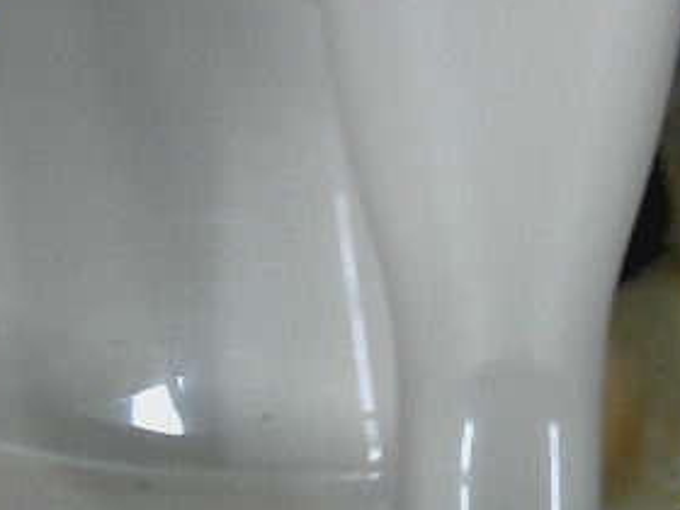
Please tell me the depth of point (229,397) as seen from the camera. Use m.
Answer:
~0.193 m
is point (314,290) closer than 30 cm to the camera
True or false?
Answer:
True
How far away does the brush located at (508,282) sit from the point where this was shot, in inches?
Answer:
~4.9 in
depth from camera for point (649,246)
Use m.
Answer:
~0.164 m
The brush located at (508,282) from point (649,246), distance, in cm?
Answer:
~4.8 cm
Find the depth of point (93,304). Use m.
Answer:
~0.195 m
